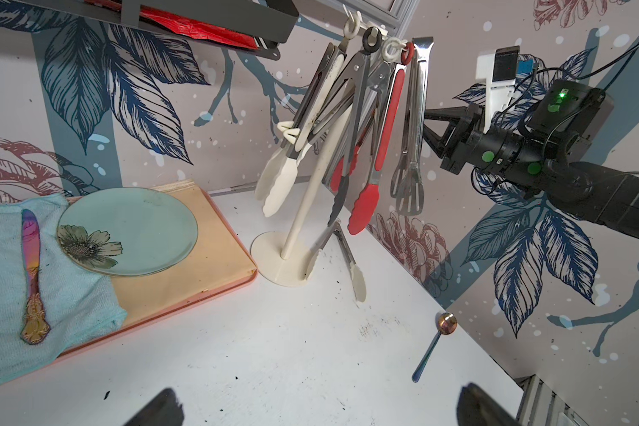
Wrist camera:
Query: Check: the butter knife at (35, 325) lies to the left of the end effector?
Result: yes
Query: Along the gripper's forward direction, how far do the fingertips have left to the butter knife at (35, 325)?
Result: 203 millimetres
